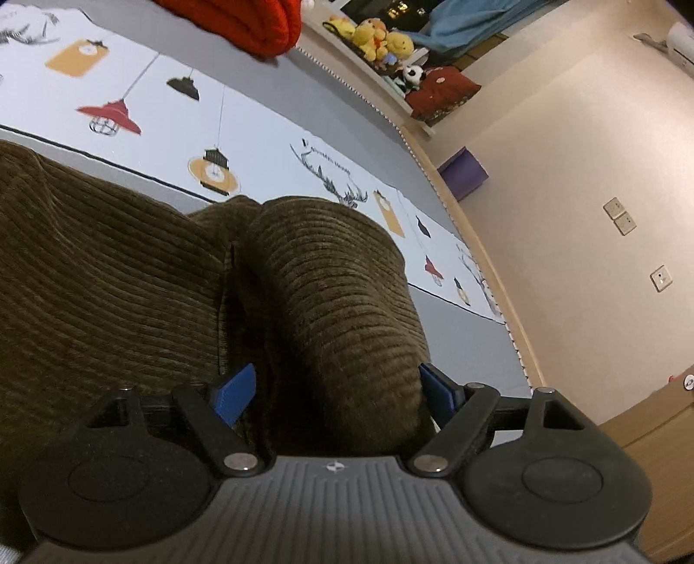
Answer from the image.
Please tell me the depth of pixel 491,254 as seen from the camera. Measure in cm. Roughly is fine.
139cm
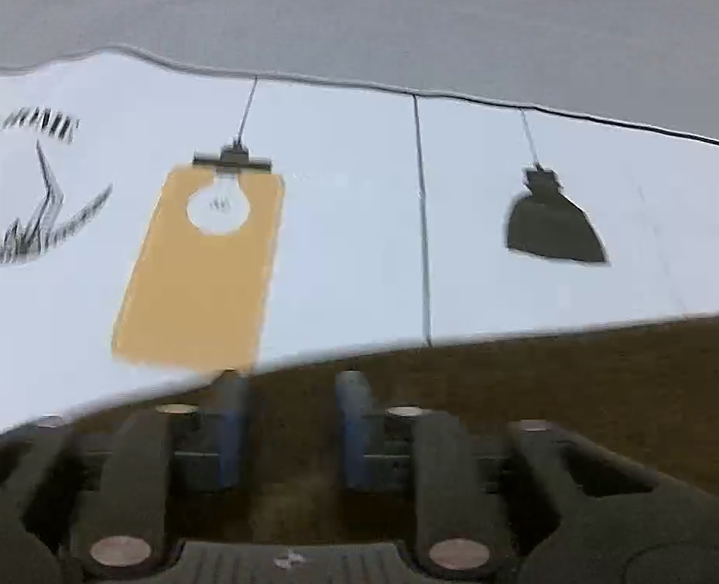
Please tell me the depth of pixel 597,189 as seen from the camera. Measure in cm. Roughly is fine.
30cm
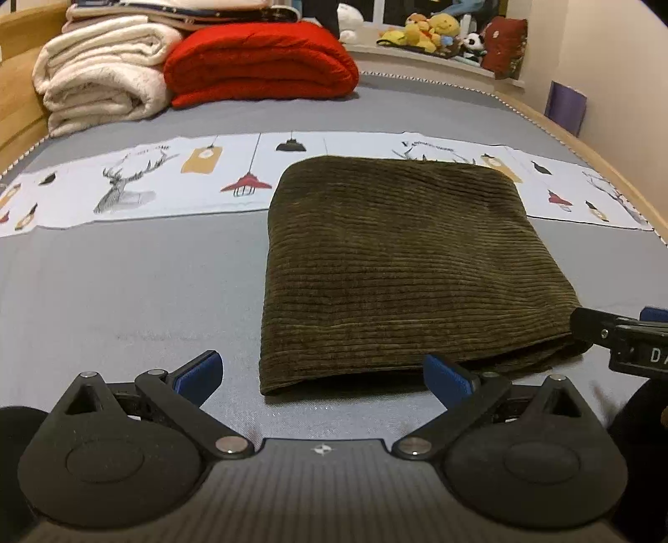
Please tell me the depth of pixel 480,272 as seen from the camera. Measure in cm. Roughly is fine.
27cm
